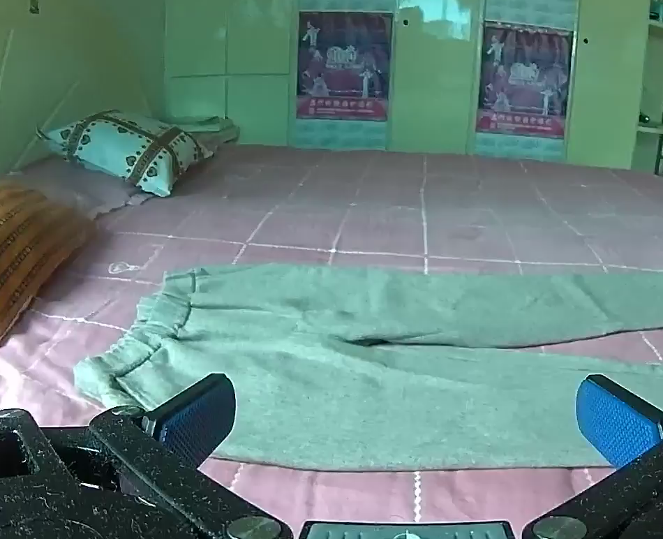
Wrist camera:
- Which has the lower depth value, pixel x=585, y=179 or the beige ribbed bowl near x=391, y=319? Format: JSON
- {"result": null}
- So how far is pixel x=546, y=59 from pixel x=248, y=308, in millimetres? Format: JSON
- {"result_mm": 1785}
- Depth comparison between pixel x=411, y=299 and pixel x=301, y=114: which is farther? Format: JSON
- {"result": "pixel x=301, y=114"}
